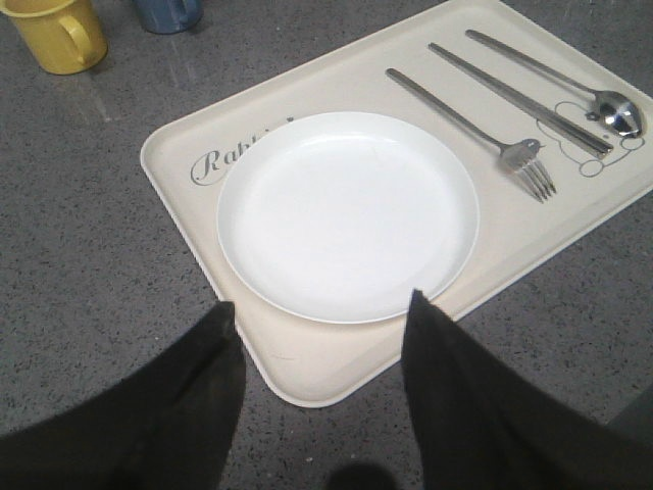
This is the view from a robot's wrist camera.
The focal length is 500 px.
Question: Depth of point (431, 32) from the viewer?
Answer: 492 mm

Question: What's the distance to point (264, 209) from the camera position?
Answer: 374 mm

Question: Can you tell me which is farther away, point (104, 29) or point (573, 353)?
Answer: point (104, 29)

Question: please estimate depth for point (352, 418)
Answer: 288 mm

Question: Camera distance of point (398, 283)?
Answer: 334 mm

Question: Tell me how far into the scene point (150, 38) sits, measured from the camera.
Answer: 514 mm

